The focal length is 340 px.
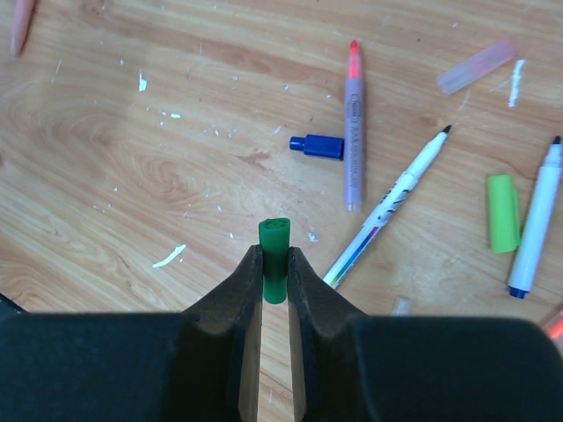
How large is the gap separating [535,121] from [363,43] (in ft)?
0.35

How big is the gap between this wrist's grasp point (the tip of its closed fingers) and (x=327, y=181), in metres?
0.09

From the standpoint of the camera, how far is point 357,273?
215 mm

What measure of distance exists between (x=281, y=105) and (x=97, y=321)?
213mm

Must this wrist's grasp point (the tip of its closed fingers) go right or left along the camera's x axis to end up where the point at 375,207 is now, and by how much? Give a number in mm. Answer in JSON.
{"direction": "right", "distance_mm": 66}

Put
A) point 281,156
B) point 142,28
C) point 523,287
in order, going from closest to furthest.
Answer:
point 523,287 < point 281,156 < point 142,28

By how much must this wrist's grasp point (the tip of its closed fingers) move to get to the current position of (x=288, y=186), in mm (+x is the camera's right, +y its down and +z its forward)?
(12, -34, 80)

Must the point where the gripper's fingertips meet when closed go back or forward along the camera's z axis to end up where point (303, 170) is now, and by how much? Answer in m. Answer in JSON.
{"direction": "forward", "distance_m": 0.077}

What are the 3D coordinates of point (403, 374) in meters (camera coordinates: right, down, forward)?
(0.011, 0.015, 0.031)

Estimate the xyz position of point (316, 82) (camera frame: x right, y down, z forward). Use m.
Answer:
(0.024, -0.083, 0.223)

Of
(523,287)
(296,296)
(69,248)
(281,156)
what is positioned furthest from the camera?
(69,248)

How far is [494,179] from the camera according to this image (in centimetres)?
18.3

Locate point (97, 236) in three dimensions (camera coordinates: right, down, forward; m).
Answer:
(-0.150, 0.023, 0.281)

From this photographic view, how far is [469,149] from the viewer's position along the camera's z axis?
194mm

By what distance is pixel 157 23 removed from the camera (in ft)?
0.86

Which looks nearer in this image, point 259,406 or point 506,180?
point 506,180

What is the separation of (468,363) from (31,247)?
365 millimetres

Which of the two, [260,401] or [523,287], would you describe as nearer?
[523,287]

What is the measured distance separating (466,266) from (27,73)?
386 mm

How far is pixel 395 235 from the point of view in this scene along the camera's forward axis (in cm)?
20.7

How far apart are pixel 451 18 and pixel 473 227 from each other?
0.12 meters

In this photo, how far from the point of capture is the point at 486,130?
7.55 inches

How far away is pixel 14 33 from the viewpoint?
0.988 feet

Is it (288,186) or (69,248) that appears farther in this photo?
(69,248)

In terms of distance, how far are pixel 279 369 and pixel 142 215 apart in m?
0.15

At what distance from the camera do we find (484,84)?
7.56 inches

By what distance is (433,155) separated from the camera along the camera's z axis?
0.19m
